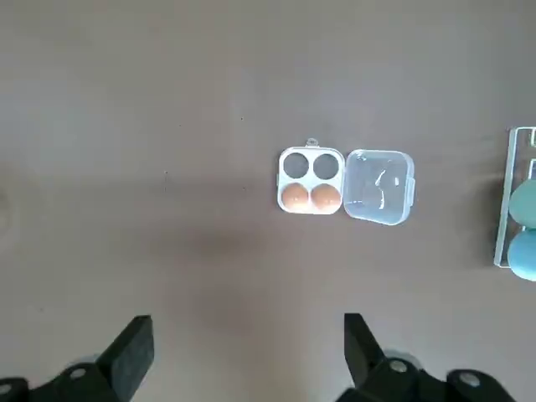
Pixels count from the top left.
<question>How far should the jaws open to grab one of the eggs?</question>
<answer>43 millimetres</answer>
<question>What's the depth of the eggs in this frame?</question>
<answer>506 millimetres</answer>
